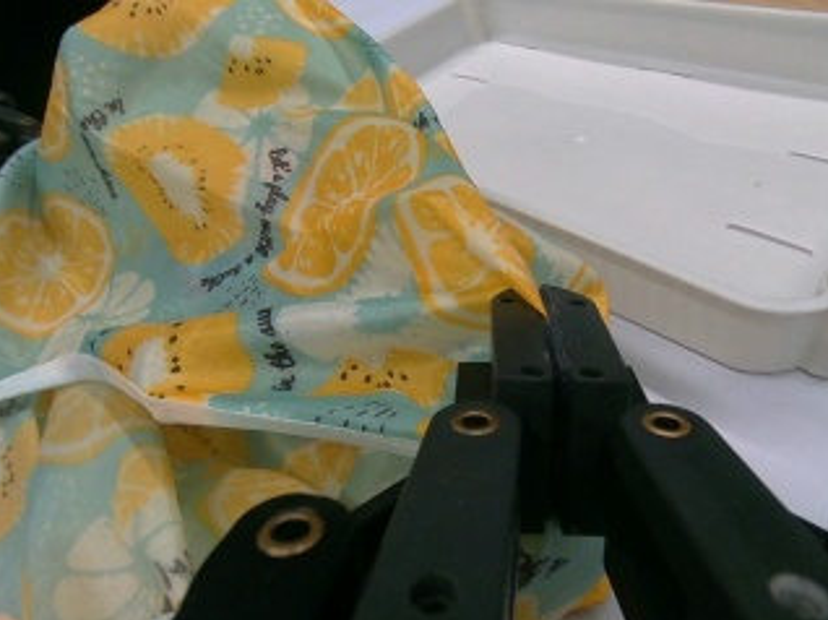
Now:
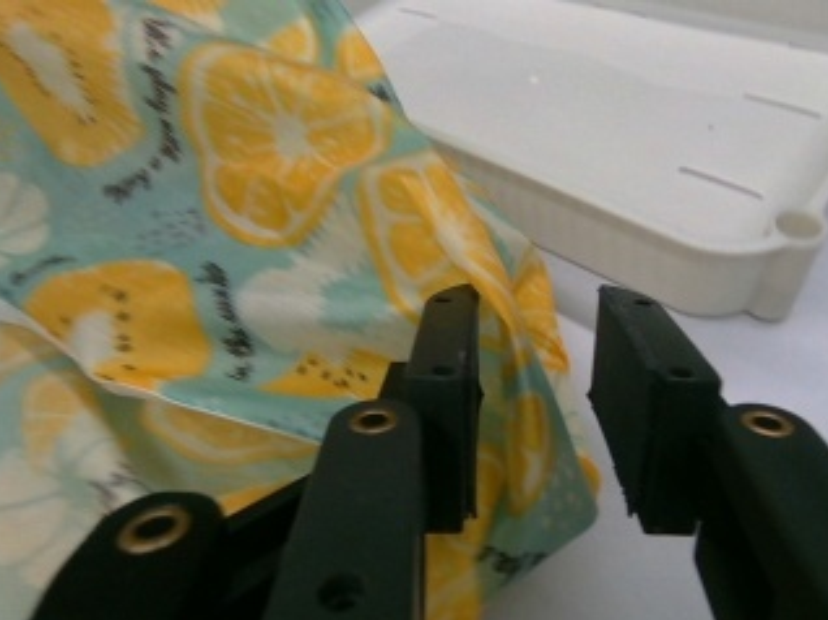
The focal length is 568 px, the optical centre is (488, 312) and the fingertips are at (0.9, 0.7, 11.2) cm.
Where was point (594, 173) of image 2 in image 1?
[642, 229]
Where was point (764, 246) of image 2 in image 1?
[816, 304]
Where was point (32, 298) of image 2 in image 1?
[108, 343]
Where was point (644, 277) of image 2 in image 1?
[695, 334]
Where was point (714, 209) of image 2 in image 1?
[764, 266]
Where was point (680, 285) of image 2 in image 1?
[732, 341]
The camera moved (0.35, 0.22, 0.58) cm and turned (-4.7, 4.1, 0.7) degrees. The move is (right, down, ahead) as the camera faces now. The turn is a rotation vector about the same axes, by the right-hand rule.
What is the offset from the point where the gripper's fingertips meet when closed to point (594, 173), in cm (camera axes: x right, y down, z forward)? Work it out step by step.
In image 1: (642, 229)
Lens distortion: small
Corrected for the turn = (642, 229) rotated by (4.7, -4.1, -0.7) degrees = (600, 181)
Parallax in y = 181 − 173 = 8 px, too small to triangulate
Depth ≈ 24.4 cm
Right of the camera = (x − centre x) × depth / focal length = (594 − 488) × 24.4 / 568 = 4.6 cm
Down from the camera = (y − centre y) × depth / focal length = (173 − 312) × 24.4 / 568 = -6.0 cm
From the fingertips = (right, down, depth) − fingertips = (4.6, -6.0, 24.4) − (0.9, 0.7, 11.2) = (3.7, -6.7, 13.2) cm
Between the fingers? no
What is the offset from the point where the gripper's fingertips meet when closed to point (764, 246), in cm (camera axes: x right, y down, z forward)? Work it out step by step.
In image 1: (816, 304)
Lens distortion: small
Corrected for the turn = (816, 304) rotated by (4.7, -4.1, -0.7) degrees = (765, 255)
Parallax in y = 255 − 246 = 9 px, too small to triangulate
Depth ≈ 16.0 cm
Right of the camera = (x − centre x) × depth / focal length = (764 − 488) × 16.0 / 568 = 7.8 cm
Down from the camera = (y − centre y) × depth / focal length = (246 − 312) × 16.0 / 568 = -1.9 cm
From the fingertips = (right, down, depth) − fingertips = (7.8, -1.9, 16.0) − (0.9, 0.7, 11.2) = (6.9, -2.6, 4.8) cm
Between the fingers? no
